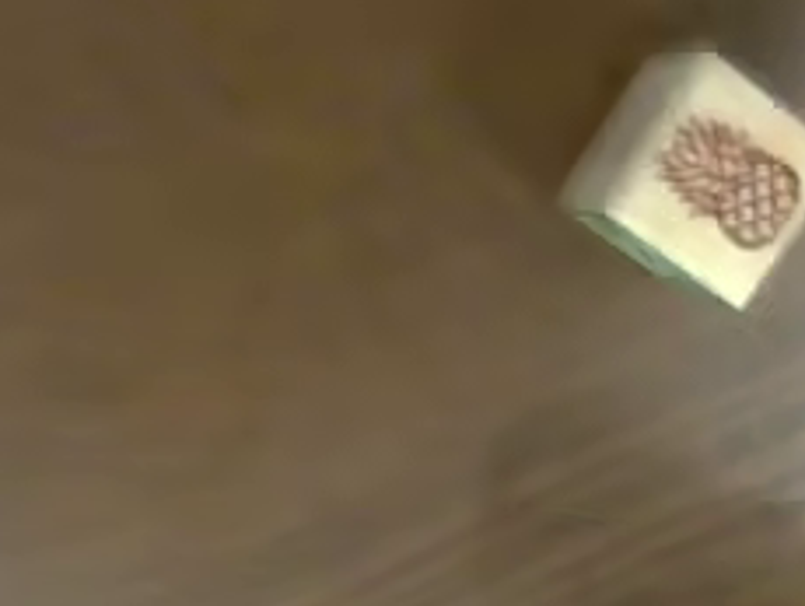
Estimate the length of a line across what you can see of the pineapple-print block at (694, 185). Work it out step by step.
Actual size ≈ 3.2 cm
Edge pixels: (642, 260), (762, 91)
Apparent size = √((762 - 642)² + (260 - 91)²) = 207 px
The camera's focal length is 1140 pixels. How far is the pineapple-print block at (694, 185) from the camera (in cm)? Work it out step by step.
Depth = focal length × actual size / apparent size = 1140 × 3.2 / 207 = 17.6 cm
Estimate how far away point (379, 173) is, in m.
0.20
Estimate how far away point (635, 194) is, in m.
0.18
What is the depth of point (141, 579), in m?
0.21
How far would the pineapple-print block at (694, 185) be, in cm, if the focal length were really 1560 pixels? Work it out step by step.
Depth = focal length × actual size / apparent size = 1560 × 3.2 / 207 = 24.1 cm
